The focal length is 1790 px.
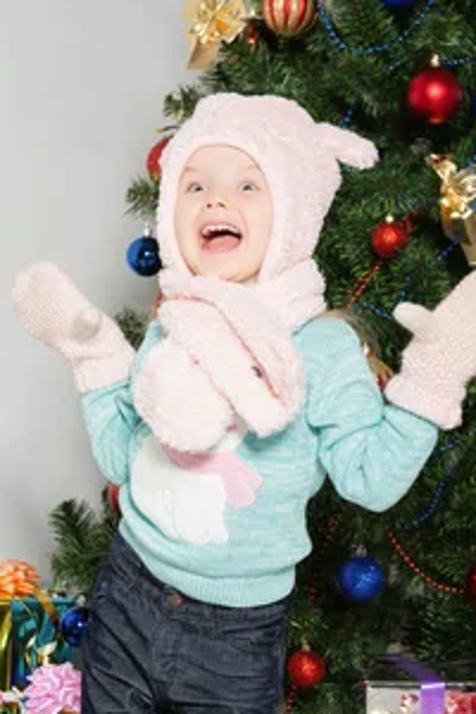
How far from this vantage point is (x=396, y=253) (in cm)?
231

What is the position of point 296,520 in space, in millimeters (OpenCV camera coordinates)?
(63, 176, 1933)

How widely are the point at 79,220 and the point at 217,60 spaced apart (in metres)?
0.58

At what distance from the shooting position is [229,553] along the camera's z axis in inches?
74.1

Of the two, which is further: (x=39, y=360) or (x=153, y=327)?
(x=39, y=360)

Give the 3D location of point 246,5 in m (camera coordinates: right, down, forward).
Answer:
(0.01, -0.49, 2.50)

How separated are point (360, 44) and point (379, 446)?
705mm

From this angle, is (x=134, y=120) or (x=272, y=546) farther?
(x=134, y=120)

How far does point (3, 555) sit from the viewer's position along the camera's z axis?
292cm

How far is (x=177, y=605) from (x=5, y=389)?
106 cm

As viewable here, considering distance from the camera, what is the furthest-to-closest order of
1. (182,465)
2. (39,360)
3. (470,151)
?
(39,360) > (470,151) > (182,465)

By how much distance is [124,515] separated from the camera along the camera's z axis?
1.97 metres

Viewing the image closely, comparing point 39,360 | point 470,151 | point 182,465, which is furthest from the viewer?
point 39,360

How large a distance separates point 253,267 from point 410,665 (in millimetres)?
628

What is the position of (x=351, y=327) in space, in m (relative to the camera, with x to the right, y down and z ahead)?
(0.13, -0.03, 2.04)

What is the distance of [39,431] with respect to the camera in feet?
9.68

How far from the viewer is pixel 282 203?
1.94 meters

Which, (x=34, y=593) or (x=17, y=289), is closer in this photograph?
(x=17, y=289)

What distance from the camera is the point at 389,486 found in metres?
1.88

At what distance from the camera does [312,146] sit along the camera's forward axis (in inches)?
78.7

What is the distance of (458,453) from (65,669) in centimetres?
58

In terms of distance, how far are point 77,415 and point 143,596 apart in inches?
43.0

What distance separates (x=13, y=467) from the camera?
115 inches
